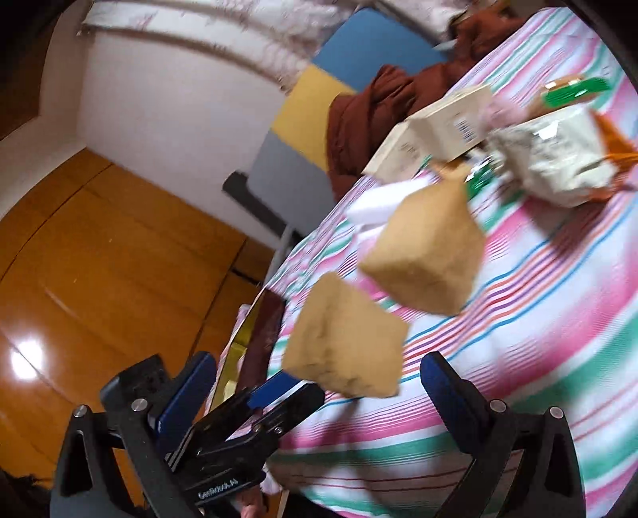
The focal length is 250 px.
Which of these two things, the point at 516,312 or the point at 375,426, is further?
the point at 375,426

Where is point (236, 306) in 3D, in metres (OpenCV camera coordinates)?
(-0.484, 0.161, 1.397)

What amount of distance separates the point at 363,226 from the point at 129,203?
1735 millimetres

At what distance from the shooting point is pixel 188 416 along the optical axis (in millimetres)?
72

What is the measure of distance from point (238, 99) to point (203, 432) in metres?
1.457

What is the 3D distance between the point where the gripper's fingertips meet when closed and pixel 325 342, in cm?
1.9

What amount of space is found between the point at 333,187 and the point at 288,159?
568 mm

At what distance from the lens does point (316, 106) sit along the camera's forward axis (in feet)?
2.717

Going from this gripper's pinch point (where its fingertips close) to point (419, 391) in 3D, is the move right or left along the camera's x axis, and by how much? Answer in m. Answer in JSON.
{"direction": "right", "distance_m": 0.065}

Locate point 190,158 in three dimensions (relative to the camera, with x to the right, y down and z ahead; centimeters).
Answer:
(-84.5, -80.3, 132.3)

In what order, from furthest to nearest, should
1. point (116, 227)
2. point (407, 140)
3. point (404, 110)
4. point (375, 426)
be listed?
point (116, 227) → point (404, 110) → point (407, 140) → point (375, 426)

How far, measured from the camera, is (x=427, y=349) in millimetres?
152

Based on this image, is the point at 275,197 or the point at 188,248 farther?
the point at 188,248

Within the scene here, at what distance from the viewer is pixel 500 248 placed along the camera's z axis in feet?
0.436

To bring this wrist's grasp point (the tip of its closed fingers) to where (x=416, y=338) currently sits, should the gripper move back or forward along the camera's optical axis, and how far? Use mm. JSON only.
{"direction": "forward", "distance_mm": 38}

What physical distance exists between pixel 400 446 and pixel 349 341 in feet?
0.263

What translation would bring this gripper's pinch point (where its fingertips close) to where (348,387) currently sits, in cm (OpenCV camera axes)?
(2.0, 3.7, 2.5)

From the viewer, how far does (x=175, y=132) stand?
1.178 meters

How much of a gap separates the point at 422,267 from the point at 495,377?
75mm

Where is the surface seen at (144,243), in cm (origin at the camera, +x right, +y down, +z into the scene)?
(-106.6, -22.3, 122.4)

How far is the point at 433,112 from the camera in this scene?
0.540ft

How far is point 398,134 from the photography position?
0.272 metres

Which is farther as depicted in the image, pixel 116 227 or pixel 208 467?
pixel 116 227

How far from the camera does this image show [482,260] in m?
0.143

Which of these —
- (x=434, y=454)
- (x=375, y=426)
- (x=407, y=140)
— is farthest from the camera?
(x=407, y=140)

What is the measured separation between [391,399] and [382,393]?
12 millimetres

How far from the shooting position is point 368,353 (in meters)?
0.156
